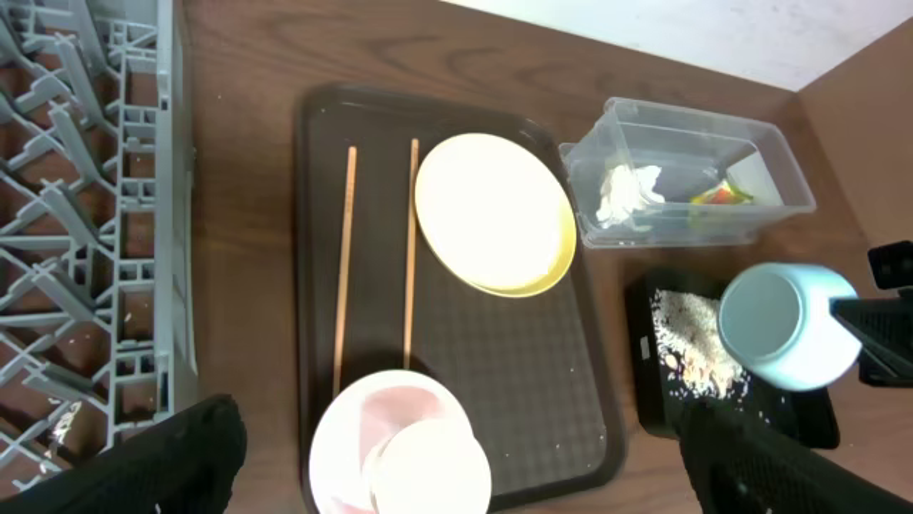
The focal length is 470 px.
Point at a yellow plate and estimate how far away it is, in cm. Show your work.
Pixel: (492, 206)
Endpoints: (431, 151), (558, 278)
Size in the image = √((558 - 431)² + (278 - 151)²) = 180 px
Real size ≈ 18.4 cm
Depth = focal length × real size / size in the image = 470 × 18.4 / 180 = 48.0 cm
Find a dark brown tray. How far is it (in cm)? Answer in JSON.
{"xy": [511, 350], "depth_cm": 44.5}
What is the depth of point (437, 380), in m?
0.40
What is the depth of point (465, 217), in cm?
47.4
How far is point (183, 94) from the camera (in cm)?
36.0
